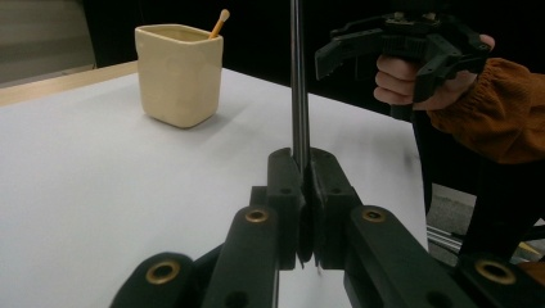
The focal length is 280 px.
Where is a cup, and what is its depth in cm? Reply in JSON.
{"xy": [179, 72], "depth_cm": 31.3}
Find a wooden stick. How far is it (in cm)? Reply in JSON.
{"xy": [219, 23], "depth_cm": 34.7}
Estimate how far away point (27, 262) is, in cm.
18.2
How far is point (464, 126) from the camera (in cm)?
35.2
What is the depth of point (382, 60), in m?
0.29
